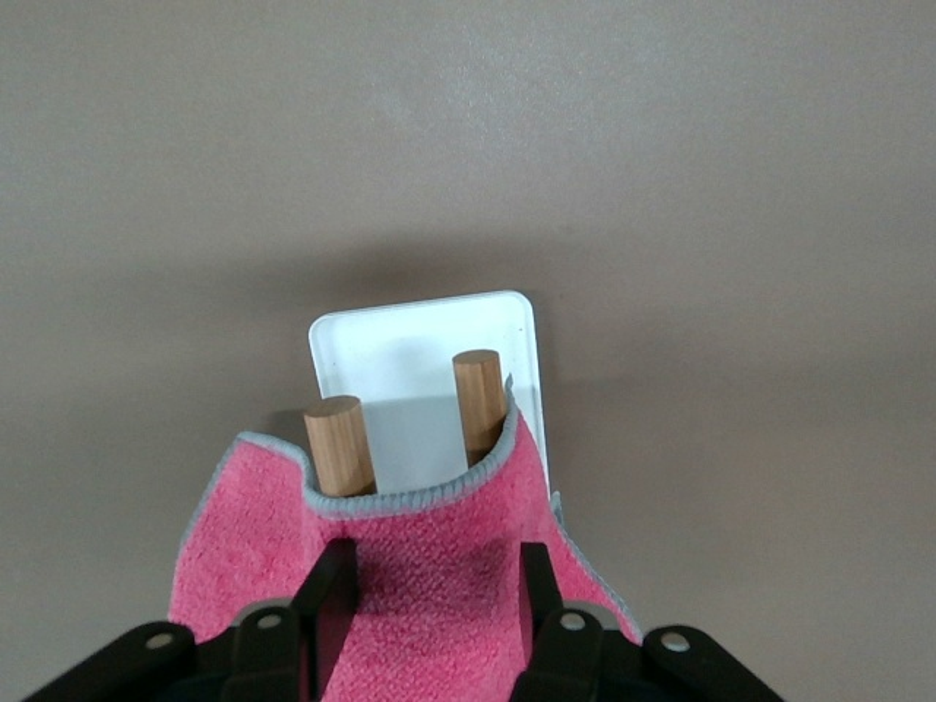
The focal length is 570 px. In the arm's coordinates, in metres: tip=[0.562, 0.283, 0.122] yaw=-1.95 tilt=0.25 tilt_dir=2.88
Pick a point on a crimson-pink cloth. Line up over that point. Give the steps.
Crimson-pink cloth: pixel (433, 635)
Going straight down, the gripper lands at: (437, 571)
Gap right in the picture: about -0.001 m
Gap up in the picture: about -0.007 m
Picture right, in the arm's axes = (cos(yaw), sin(yaw)) = (cos(-1.95), sin(-1.95)) = (-0.370, -0.929)
Picture up, in the arm's axes = (-sin(yaw), cos(yaw)) = (0.929, -0.370)
Move = gap right * picture right + gap up * picture up = -0.001 * (-0.370, -0.929) + (-0.007) * (0.929, -0.370) = (-0.006, 0.004) m
New position = tip + move = (0.562, 0.283) + (-0.006, 0.004) = (0.556, 0.287) m
Length of the move = sqrt((-0.006)^2 + 0.004^2) = 0.007 m
Already lined up (within 0.02 m)? 0.007 < 0.02, so yes
